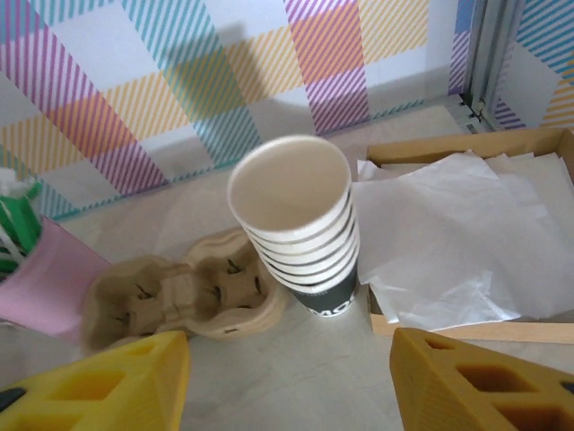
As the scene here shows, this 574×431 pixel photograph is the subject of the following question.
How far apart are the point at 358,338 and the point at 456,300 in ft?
0.39

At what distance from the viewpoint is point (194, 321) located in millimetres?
338

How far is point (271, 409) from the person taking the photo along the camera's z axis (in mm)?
346

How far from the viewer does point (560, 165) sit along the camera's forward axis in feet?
1.25

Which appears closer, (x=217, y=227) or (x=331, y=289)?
(x=331, y=289)

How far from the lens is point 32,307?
356 mm

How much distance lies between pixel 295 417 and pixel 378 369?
9.2 centimetres

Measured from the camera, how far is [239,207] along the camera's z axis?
24.9 cm

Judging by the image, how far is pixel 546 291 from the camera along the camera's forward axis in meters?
0.31

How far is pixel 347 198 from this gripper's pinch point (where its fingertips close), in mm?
160

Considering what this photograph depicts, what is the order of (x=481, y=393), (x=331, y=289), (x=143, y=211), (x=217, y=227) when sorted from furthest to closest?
(x=143, y=211), (x=217, y=227), (x=331, y=289), (x=481, y=393)

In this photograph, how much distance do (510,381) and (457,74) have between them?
56.8 centimetres

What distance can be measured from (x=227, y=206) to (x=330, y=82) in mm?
234

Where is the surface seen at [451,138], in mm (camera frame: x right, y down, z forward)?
(197, -91, 410)

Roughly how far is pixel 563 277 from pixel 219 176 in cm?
44.5

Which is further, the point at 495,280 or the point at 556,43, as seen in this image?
the point at 556,43

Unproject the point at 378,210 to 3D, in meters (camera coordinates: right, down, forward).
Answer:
(0.103, -0.007, 0.383)

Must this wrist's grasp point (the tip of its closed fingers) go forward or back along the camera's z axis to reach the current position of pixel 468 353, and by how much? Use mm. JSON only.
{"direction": "back", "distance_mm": 19}

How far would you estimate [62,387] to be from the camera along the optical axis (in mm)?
66

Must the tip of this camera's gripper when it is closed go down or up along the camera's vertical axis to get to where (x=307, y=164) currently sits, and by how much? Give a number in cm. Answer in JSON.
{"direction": "up", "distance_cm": 7.4}

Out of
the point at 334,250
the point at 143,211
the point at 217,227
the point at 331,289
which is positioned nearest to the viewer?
the point at 334,250

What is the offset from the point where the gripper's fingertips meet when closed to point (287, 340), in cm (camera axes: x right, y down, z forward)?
(0.4, 9.9, 28.7)

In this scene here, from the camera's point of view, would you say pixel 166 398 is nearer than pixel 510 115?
Yes

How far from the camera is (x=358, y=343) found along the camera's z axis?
36.0 centimetres

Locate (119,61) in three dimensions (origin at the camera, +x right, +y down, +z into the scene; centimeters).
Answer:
(-20.4, -19.4, 43.7)

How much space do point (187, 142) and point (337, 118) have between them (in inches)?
9.34

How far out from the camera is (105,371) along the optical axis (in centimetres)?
7.1
